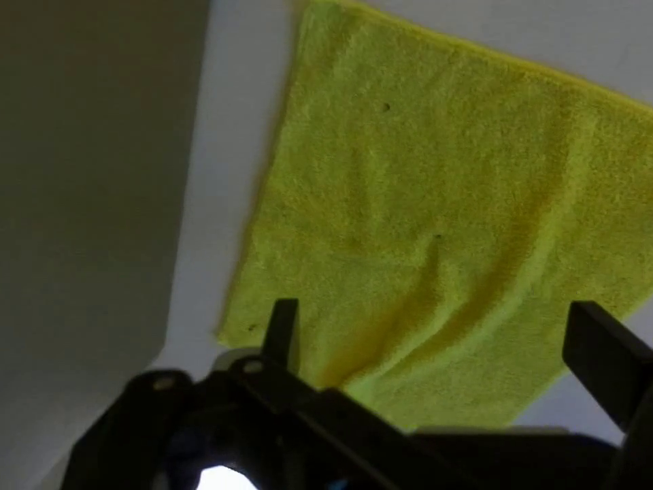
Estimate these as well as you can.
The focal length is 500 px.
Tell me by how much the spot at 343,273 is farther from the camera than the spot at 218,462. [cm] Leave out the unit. 33.0
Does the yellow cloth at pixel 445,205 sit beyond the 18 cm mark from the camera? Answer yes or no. Yes
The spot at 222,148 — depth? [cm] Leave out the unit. 42.8
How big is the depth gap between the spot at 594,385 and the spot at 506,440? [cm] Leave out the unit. 4.8
